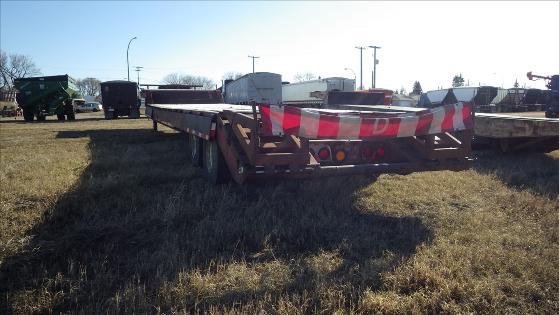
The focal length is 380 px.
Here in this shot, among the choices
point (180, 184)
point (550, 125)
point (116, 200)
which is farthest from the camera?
point (550, 125)

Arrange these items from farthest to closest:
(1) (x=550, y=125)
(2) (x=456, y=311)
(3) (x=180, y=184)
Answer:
(1) (x=550, y=125), (3) (x=180, y=184), (2) (x=456, y=311)

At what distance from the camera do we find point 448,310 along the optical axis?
2.57 m

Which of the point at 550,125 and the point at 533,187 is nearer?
the point at 533,187

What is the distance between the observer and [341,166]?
4184 mm

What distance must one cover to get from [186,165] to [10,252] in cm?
380

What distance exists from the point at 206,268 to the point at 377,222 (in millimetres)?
2080

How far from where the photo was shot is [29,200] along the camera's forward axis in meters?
4.74

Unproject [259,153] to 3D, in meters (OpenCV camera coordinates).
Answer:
(-0.20, -0.04, 3.80)

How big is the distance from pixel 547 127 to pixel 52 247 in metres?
8.00

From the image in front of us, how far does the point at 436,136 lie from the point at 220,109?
3311mm

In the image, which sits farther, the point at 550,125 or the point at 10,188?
the point at 550,125

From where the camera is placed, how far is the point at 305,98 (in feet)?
99.1

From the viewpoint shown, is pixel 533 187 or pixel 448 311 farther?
pixel 533 187

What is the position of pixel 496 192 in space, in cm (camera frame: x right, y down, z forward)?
(314, 51, 545)

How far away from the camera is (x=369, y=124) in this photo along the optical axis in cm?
416

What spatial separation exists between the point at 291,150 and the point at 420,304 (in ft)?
6.42

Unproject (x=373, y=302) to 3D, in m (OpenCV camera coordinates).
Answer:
(0.65, 1.00, 2.61)

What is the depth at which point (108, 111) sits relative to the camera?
73.7ft

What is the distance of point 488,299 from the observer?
8.87 feet

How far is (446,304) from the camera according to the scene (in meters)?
2.62

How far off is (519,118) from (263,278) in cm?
714

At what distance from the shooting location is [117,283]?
289cm
